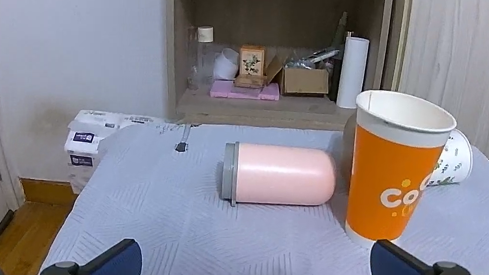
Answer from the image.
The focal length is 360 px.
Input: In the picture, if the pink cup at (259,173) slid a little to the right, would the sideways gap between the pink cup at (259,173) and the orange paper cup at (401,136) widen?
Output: No
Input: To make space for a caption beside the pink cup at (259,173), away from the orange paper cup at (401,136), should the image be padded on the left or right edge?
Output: Left
